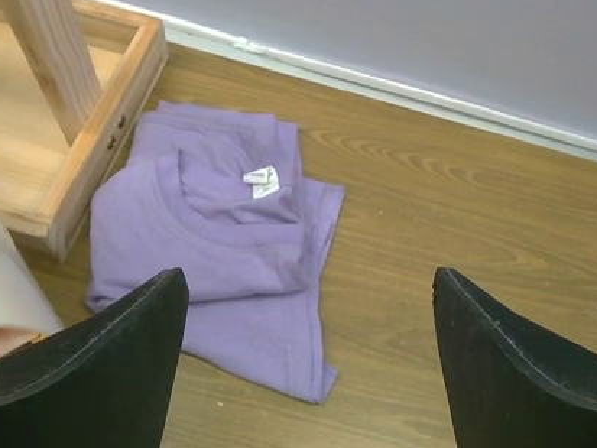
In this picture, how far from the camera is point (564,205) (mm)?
537mm.
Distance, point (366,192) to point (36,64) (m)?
0.288m.
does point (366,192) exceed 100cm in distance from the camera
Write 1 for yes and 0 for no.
0
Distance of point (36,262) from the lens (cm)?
47.1cm.
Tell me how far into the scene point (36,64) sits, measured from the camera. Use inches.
15.7in.
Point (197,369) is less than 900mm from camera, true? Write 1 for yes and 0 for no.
1
